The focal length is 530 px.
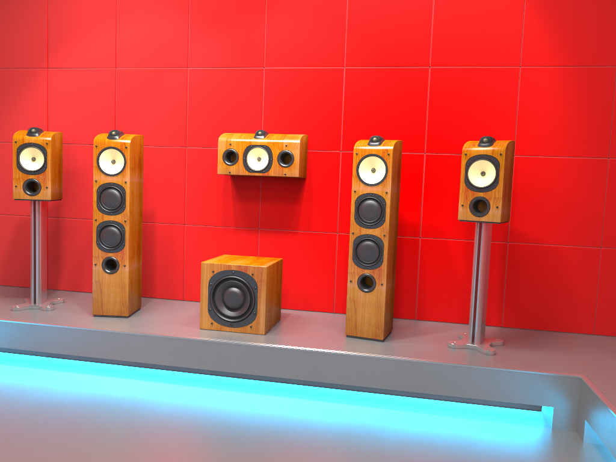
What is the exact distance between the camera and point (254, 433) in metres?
2.21

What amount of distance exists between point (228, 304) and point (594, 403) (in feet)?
5.65

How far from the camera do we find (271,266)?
2.84 m

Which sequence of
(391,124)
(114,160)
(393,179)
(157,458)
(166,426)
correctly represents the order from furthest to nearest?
1. (391,124)
2. (114,160)
3. (393,179)
4. (166,426)
5. (157,458)

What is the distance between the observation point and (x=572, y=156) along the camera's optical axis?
3.00 m

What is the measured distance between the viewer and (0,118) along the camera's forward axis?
3668 mm

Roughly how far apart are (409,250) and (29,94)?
2.74 m

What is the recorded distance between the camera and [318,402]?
256cm

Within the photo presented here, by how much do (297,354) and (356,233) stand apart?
2.21ft

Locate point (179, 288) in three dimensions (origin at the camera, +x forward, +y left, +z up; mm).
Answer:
(3505, 844, -377)

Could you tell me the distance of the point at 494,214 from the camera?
2.55 metres

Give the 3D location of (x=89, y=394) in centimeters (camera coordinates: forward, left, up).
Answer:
(254, 104, -78)

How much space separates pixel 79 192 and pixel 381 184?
6.96ft

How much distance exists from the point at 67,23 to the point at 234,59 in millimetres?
1189

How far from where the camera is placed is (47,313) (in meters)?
3.04

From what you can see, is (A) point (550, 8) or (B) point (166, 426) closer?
(B) point (166, 426)

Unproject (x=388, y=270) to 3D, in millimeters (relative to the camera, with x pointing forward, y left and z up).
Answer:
(2742, -416, -203)

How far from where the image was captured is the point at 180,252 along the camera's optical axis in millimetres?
3487

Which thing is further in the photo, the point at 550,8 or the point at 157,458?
the point at 550,8

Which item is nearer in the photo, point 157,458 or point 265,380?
point 157,458

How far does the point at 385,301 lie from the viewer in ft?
8.93

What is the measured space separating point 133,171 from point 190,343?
1.03 metres

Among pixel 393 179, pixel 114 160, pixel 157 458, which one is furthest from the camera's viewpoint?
pixel 114 160
